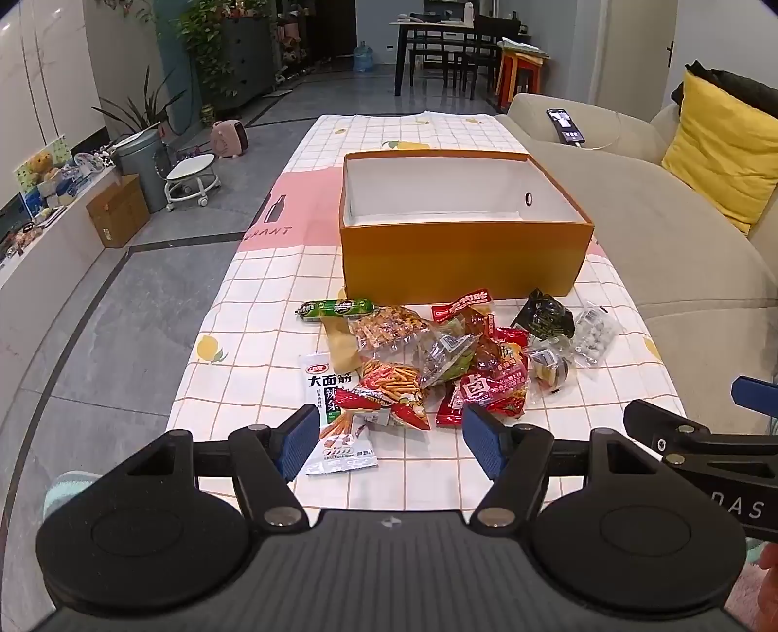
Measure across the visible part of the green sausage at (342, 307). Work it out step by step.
True size ≈ 9.3 cm
Endpoints: (295, 312), (374, 305)
Size in pixels = √((374 - 295)² + (312 - 305)²) = 79 px
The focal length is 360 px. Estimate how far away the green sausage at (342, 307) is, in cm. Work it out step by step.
Distance = focal length · true size / size in pixels = 360 · 9.3 / 79 = 42.4 cm
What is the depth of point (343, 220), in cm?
36.6
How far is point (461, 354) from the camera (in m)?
0.31
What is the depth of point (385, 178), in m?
0.53
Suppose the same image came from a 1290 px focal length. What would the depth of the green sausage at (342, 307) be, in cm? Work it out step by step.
Distance = focal length · true size / size in pixels = 1290 · 9.3 / 79 = 151.9 cm
